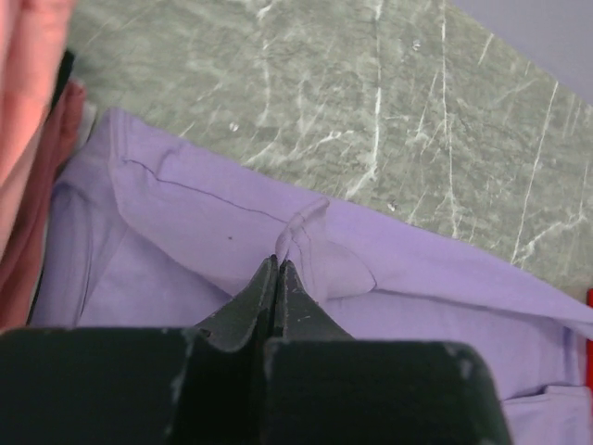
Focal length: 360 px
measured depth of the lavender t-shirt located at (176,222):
0.264 m
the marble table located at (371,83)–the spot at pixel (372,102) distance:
0.020 m
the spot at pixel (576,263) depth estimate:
0.510 m
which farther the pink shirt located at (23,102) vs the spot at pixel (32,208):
the spot at pixel (32,208)
